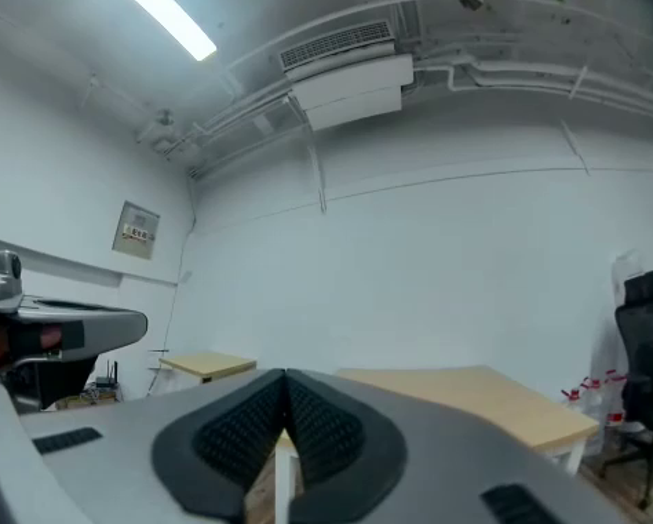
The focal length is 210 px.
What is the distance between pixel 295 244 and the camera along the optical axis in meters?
1.609

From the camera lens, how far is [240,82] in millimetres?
1337

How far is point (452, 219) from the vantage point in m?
1.314

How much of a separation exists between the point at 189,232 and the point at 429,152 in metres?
2.435

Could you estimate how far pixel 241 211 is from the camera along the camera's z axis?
1.862 metres

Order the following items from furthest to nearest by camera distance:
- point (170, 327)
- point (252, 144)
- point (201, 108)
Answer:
point (252, 144) > point (170, 327) > point (201, 108)

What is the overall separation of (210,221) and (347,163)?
1500mm

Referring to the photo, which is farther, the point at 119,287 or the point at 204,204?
the point at 204,204

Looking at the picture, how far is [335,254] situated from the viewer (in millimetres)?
1499

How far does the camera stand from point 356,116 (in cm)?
150.7

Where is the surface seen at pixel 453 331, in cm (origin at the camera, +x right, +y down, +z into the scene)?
(78.6, 41.0, 117.1)

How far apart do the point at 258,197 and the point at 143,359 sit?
1902 millimetres

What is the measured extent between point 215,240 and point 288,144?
47.73 inches

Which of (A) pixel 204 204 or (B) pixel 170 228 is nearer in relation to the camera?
(B) pixel 170 228

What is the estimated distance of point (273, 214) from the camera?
5.705ft

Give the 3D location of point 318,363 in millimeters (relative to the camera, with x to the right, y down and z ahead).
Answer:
(-36, 698, 1351)

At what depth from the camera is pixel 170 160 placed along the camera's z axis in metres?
1.782
